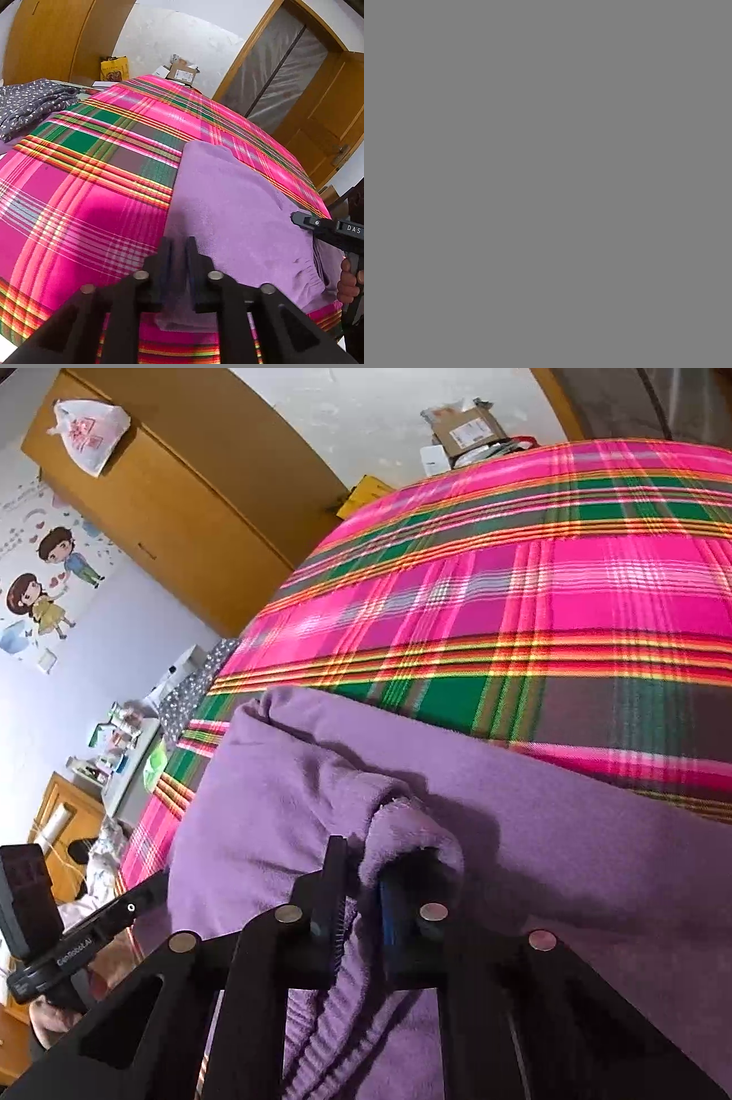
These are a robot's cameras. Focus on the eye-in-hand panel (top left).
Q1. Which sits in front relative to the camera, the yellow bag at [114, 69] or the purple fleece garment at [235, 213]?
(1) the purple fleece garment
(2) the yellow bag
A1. 1

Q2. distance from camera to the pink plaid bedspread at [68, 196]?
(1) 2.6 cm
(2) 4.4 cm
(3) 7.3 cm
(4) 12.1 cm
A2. 4

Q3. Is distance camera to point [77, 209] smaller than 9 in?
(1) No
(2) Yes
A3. 2

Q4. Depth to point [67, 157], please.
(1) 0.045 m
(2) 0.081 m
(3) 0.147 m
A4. 3

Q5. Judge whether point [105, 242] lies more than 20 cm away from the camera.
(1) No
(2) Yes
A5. 1

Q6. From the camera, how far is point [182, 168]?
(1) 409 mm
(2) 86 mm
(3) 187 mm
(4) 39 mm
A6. 3

